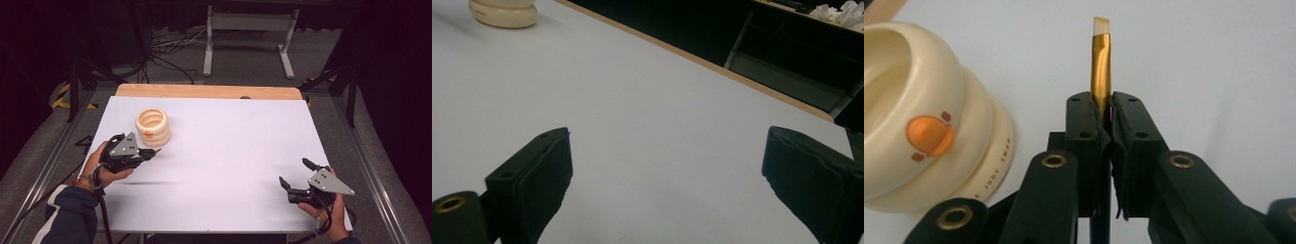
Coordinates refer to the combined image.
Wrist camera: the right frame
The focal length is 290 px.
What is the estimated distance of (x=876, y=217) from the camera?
0.716 feet

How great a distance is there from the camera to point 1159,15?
0.244 m

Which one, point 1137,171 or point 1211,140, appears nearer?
point 1137,171

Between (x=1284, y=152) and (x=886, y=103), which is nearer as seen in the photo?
(x=1284, y=152)

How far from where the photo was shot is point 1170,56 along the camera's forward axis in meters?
0.223

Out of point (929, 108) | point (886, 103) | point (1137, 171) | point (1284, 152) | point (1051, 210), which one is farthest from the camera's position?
point (886, 103)

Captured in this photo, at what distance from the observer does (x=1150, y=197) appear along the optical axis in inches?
3.28

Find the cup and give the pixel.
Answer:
(882, 110)

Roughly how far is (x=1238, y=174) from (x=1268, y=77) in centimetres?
7.5

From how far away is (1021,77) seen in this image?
24.9 centimetres

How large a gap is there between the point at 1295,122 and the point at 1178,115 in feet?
0.234

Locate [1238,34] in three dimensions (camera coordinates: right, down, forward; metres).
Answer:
(0.121, -0.066, 0.217)

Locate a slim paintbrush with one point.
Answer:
(1101, 70)

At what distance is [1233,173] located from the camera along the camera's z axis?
6.84 inches

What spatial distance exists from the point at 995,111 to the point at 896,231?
0.119 metres

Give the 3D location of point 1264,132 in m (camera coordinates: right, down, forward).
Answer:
(0.118, 0.007, 0.180)

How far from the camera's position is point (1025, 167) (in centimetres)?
20.8

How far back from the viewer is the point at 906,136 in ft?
0.418

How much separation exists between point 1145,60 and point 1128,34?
3.1cm
